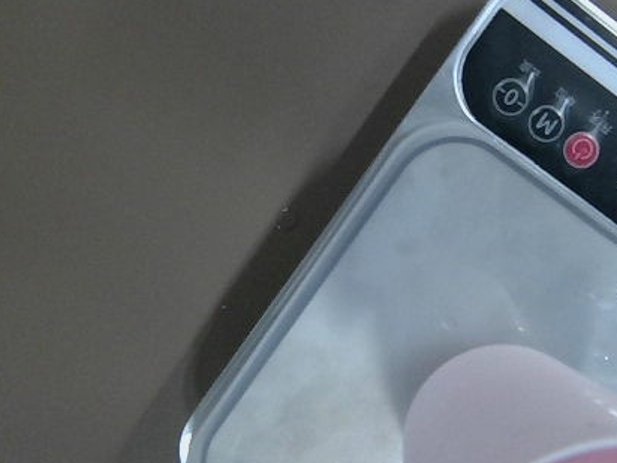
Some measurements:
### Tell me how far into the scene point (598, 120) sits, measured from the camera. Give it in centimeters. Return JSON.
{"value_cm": 21.6}

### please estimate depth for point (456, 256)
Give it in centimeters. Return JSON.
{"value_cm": 20.9}

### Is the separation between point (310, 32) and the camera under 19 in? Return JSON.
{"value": true}

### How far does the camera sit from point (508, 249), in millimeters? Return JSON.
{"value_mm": 208}

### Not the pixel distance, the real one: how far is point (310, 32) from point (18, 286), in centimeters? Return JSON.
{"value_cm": 13.4}

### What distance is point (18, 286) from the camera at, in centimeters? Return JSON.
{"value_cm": 25.1}

